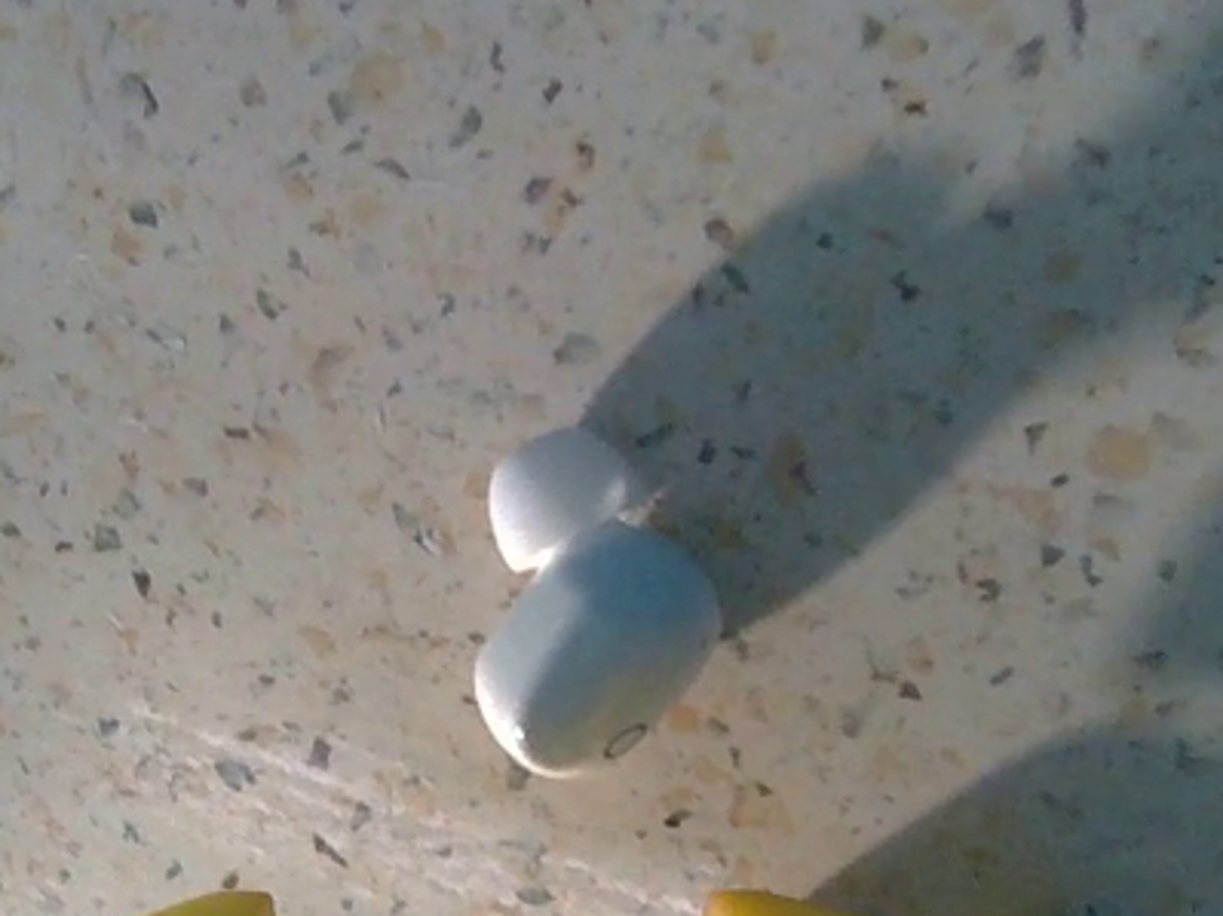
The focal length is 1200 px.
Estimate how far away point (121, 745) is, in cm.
12.3
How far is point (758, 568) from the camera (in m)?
0.099
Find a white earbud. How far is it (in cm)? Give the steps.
Pixel: (611, 632)
Opposite edges: (491, 500), (648, 726)
Span in pixels = sqrt((648 - 491)^2 + (726 - 500)^2) = 275 px
Actual span: about 2.3 cm
Depth = focal length * actual span / span in pixels = 1200 * 2.3 / 275 = 10.0 cm
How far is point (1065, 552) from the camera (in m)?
0.092
